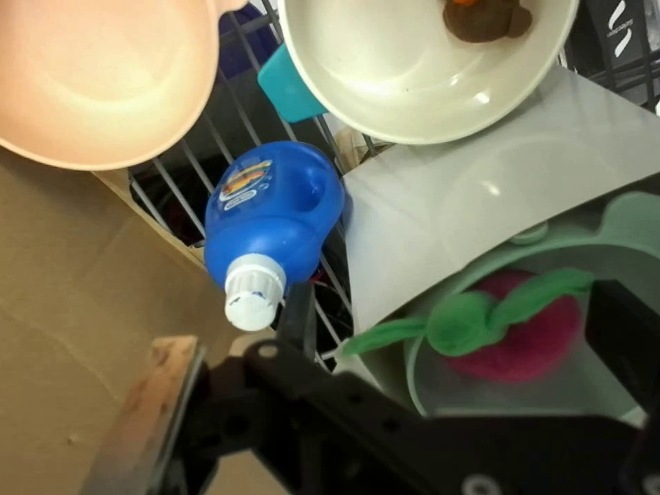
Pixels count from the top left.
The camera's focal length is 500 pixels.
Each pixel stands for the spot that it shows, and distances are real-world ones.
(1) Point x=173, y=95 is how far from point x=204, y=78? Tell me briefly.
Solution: Somewhere around 2.4 cm.
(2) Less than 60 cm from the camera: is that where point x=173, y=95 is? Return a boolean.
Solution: true
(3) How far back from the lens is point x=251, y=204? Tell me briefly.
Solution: Roughly 23.3 cm from the viewpoint.
